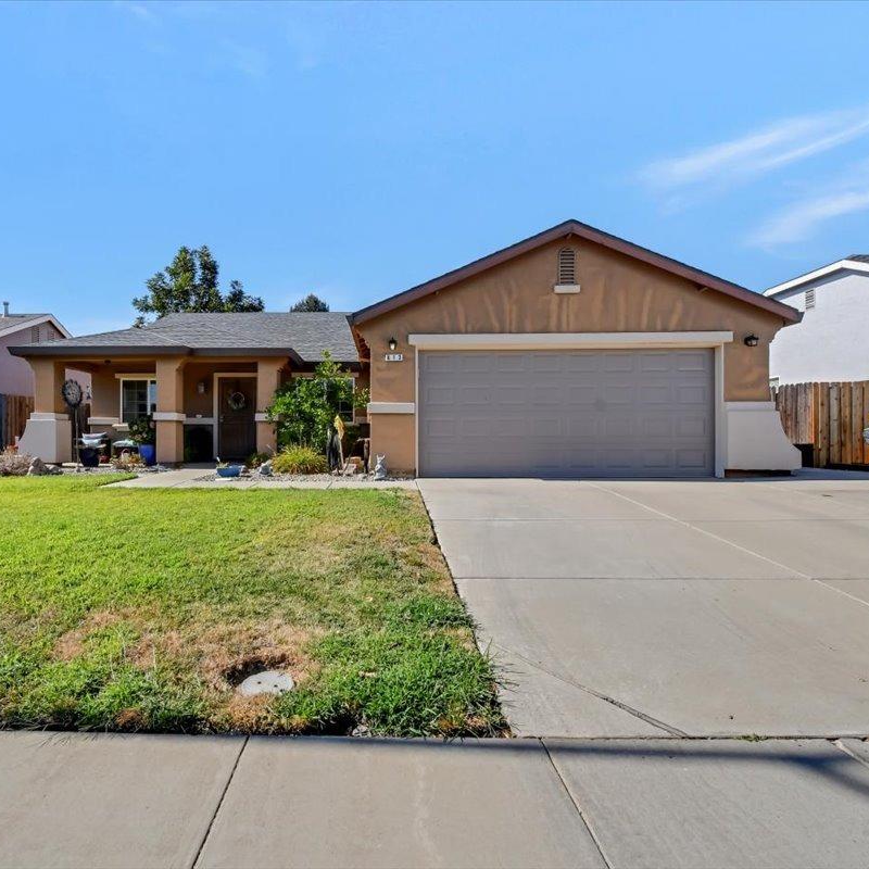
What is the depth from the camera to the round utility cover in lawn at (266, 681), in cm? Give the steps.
Edge pixels: (237, 687), (295, 683)
True size across the line of sight ≈ 31.7 cm
Apparent size = sqrt((295 - 237)^2 + (687 - 683)^2) = 58 px
Focal length ≈ 650 px
Distance = focal length * true size / apparent size = 650 * 31.7 / 58 = 355.3 cm
